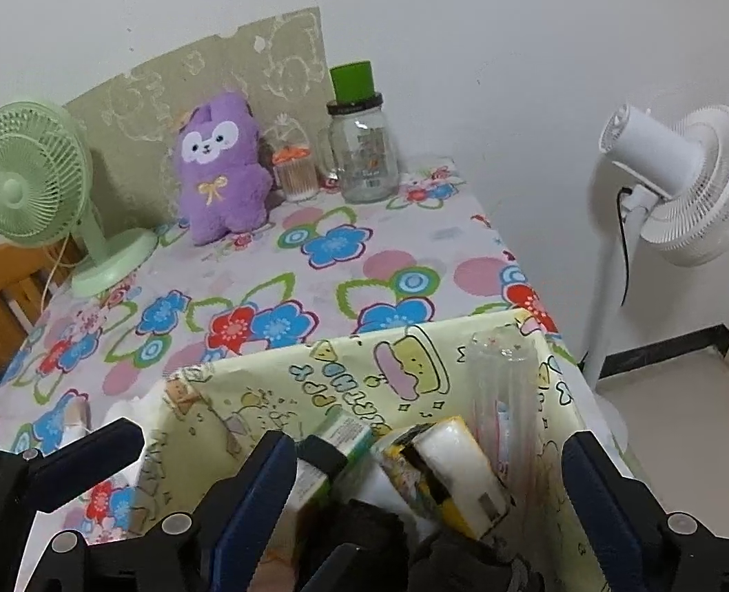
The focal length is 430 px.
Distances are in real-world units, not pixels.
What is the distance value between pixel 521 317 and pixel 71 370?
0.49m

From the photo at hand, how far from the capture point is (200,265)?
532 millimetres

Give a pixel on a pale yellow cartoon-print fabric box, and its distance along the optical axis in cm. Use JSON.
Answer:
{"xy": [362, 378], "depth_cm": 21.5}

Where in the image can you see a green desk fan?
(35, 178)

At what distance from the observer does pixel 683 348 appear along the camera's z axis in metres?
1.03

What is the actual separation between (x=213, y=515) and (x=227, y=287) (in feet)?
1.35

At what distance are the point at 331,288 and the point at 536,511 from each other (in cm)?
29.6

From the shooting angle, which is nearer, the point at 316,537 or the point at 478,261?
the point at 316,537

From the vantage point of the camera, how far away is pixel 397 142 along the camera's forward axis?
654 mm

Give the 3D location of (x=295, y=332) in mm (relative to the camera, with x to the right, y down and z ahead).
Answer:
(-62, 32, 378)

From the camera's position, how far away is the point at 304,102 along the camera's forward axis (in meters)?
0.61

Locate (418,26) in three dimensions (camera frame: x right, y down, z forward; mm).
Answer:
(65, -409, 545)

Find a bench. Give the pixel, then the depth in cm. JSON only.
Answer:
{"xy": [362, 275], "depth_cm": 42.6}

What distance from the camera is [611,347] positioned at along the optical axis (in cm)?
99.5

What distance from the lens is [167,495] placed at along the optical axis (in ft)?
0.56

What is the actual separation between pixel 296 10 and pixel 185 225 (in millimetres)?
379

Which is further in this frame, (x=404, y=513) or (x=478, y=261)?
(x=478, y=261)

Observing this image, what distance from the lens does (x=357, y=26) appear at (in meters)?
0.54

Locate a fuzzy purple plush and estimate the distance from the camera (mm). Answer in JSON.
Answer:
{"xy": [221, 164], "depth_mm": 544}

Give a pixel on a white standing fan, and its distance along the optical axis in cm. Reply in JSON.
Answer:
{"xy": [686, 178], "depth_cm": 48.4}

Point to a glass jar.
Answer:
[362,144]

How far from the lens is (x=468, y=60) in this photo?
0.58 m

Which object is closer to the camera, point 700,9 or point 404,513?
point 404,513
